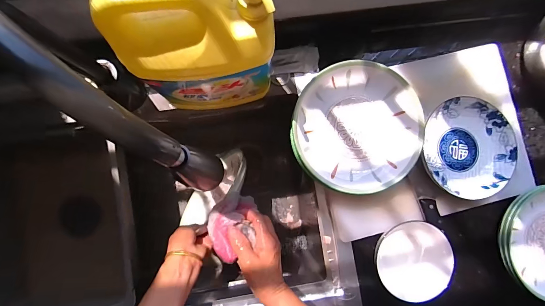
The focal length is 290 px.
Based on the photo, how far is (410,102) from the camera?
460 millimetres

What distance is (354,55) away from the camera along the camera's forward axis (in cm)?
58.9

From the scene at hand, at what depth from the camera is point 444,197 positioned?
50.6 cm

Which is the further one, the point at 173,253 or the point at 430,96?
the point at 430,96

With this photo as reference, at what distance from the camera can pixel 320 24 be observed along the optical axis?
523mm

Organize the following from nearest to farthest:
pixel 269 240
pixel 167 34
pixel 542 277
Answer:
pixel 167 34 < pixel 269 240 < pixel 542 277

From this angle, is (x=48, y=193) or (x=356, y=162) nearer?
(x=356, y=162)

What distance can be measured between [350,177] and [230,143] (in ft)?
1.120

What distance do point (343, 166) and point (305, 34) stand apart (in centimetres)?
25.7

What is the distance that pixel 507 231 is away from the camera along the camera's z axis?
1.671ft

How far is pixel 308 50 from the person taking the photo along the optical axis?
0.560m

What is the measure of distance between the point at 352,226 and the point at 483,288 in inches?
44.08

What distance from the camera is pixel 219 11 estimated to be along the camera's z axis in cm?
29.6

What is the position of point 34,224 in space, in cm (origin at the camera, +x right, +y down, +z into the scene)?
(-45.6, 13.7, 56.3)

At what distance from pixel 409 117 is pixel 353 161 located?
11.4cm

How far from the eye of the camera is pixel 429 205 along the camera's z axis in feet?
1.646

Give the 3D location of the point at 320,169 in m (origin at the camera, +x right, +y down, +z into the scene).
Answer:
(0.076, 0.026, 0.455)

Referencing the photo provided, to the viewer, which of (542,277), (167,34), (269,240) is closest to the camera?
(167,34)

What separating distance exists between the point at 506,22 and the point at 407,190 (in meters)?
0.380

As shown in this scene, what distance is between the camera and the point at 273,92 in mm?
555

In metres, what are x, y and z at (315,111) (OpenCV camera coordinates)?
(0.070, -0.067, 0.468)

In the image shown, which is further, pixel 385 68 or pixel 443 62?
pixel 443 62

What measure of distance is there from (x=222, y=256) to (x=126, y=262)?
207mm
